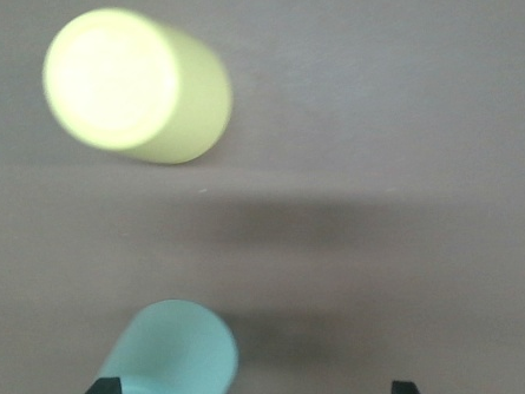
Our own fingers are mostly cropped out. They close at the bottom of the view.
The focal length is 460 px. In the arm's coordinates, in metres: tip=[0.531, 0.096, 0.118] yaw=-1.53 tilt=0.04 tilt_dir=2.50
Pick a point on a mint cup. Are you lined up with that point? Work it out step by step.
Mint cup: pixel (170, 383)
Spot straight below the gripper: (276, 292)
Error right in the picture ≈ -0.048 m
Error up in the picture ≈ -0.023 m
Picture right, in the arm's axes = (cos(yaw), sin(yaw)) = (cos(-1.53), sin(-1.53)) = (0.041, -0.999)
Picture up, in the arm's axes = (-sin(yaw), cos(yaw)) = (0.999, 0.041)
Move = error right × picture right + error up × picture up = -0.048 × (0.041, -0.999) + (-0.023) × (0.999, 0.041) = (-0.025, 0.047) m
Goal = tip + move = (0.531, 0.096) + (-0.025, 0.047) = (0.506, 0.143) m
Length of the move = √((-0.025)² + 0.047²) = 0.053 m
Lined up (within 0.02 m)? 0.053 ≥ 0.02, so no
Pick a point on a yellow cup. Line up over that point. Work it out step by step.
Yellow cup: pixel (135, 85)
Spot straight below the gripper: (276, 292)
Error right in the picture ≈ -0.051 m
Error up in the picture ≈ 0.113 m
Picture right, in the arm's axes = (cos(yaw), sin(yaw)) = (cos(-1.53), sin(-1.53)) = (0.041, -0.999)
Picture up, in the arm's axes = (-sin(yaw), cos(yaw)) = (0.999, 0.041)
Move = error right × picture right + error up × picture up = -0.051 × (0.041, -0.999) + 0.113 × (0.999, 0.041) = (0.111, 0.056) m
Goal = tip + move = (0.531, 0.096) + (0.111, 0.056) = (0.642, 0.152) m
Length of the move = √(0.111² + 0.056²) = 0.124 m
Lined up to begin with (within 0.02 m)? 0.124 ≥ 0.02, so no
